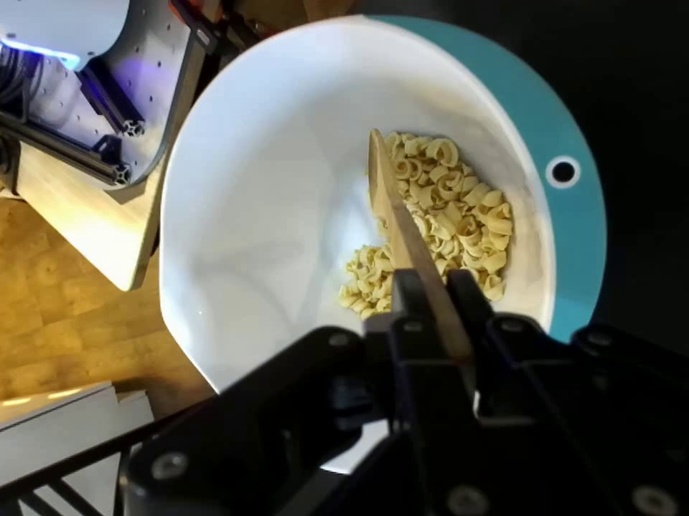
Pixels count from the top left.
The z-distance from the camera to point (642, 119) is 36.0 cm.
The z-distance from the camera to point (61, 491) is 88.7 cm.
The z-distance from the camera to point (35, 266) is 235.0 cm.
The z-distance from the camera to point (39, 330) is 242.2 cm.
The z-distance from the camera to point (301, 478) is 10.8 cm.
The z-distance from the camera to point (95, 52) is 58.1 cm.
